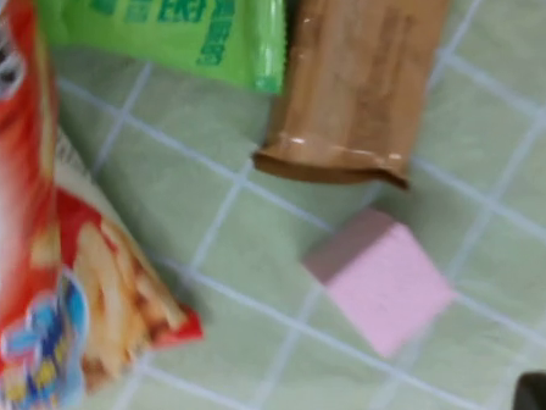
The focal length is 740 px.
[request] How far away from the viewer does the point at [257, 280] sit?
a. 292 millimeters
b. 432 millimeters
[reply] a
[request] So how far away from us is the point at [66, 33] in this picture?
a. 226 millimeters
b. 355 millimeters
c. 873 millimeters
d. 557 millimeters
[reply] a
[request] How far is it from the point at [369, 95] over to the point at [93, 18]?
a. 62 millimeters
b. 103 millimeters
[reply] b
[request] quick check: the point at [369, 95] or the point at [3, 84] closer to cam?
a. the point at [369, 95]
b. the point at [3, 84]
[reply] b
